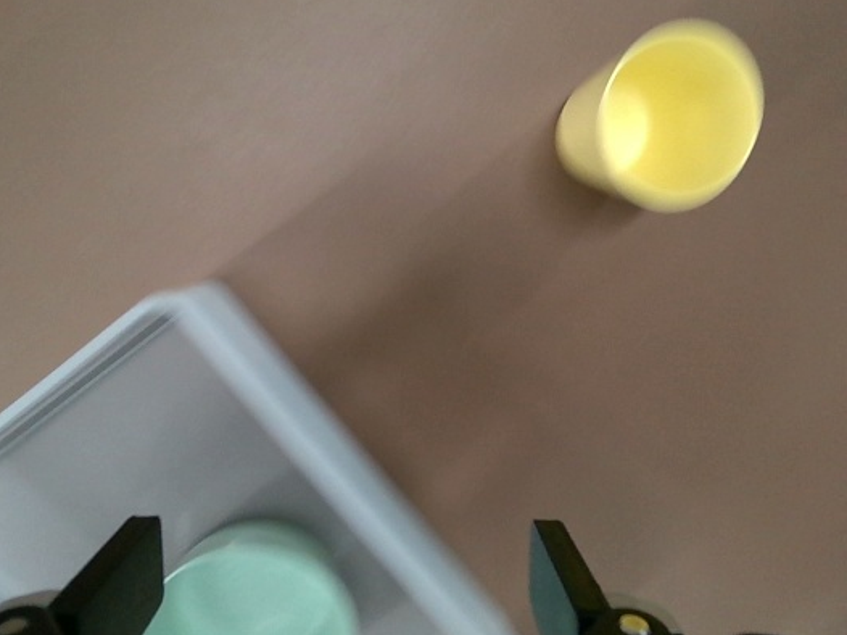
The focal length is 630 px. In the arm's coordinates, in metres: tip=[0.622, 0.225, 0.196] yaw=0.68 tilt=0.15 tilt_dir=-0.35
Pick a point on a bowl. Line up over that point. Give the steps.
Bowl: pixel (252, 613)
Where the gripper would land: (342, 327)
Gap right in the picture: about -0.063 m
Gap up in the picture: about -0.177 m
Picture right, in the arm's axes = (cos(yaw), sin(yaw)) = (cos(0.68), sin(0.68)) = (0.778, 0.629)
Picture up, in the arm's axes = (-sin(yaw), cos(yaw)) = (-0.629, 0.778)
Move = gap right * picture right + gap up * picture up = -0.063 * (0.778, 0.629) + (-0.177) * (-0.629, 0.778) = (0.062, -0.177) m
New position = tip + move = (0.622, 0.225) + (0.062, -0.177) = (0.684, 0.048) m
Distance to move = sqrt(0.062^2 + (-0.177)^2) = 0.188 m
Lined up before the move (within 0.02 m)? 0.188 >= 0.02, so no
